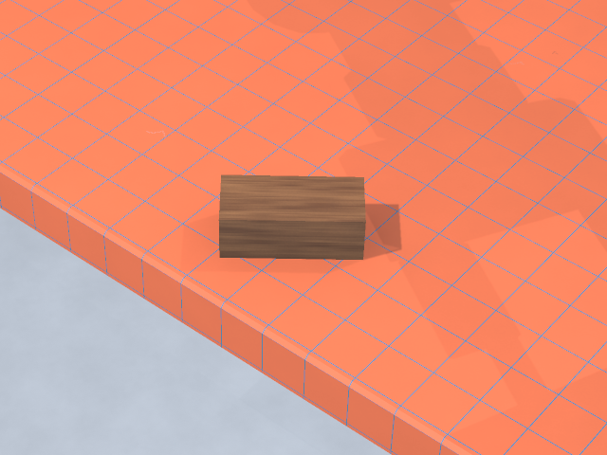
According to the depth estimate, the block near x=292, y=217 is 72 cm from the camera.
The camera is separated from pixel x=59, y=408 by 163 cm.
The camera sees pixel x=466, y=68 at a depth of 84 cm.
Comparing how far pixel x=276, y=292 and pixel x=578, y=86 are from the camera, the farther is pixel x=578, y=86.
